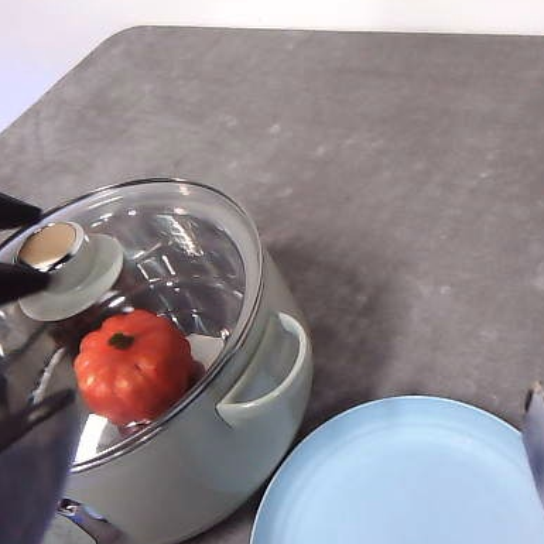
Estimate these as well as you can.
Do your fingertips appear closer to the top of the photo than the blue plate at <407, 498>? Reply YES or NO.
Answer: YES.
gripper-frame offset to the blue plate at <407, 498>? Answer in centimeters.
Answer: It's 7 cm to the right, 21 cm down and 22 cm forward.
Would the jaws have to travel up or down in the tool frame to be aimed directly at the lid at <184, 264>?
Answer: For pointing at the lid at <184, 264>, the required vertical shift in the end effector's frame is down.
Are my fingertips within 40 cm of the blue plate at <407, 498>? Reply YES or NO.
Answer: YES
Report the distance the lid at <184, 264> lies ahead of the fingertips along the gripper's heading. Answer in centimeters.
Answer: About 36 cm along the axis.
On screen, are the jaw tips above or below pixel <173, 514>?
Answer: The jaw tips appear above pixel <173, 514> in the photo.
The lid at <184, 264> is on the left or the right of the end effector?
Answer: Hmm, left.
